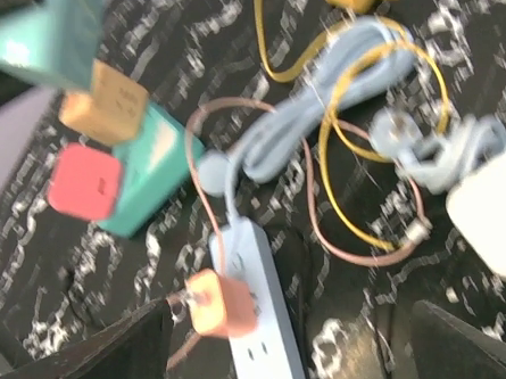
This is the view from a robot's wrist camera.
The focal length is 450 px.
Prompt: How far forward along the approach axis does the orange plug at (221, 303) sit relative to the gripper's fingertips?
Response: Around 8.9 centimeters

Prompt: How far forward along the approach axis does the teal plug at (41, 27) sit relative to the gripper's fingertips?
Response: Around 7.5 centimeters

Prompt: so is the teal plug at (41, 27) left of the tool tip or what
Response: Yes

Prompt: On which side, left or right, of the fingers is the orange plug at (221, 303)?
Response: Left

